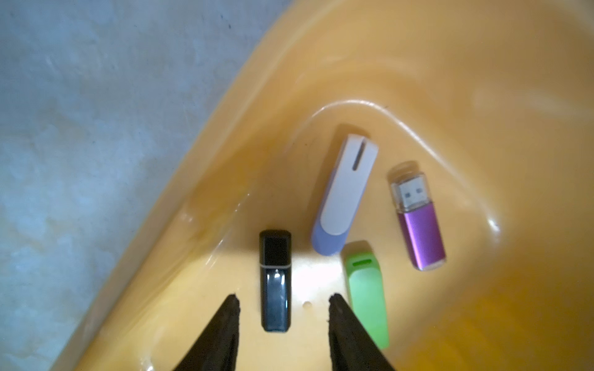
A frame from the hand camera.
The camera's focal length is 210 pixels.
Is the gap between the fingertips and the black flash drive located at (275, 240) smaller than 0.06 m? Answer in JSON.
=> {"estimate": true}
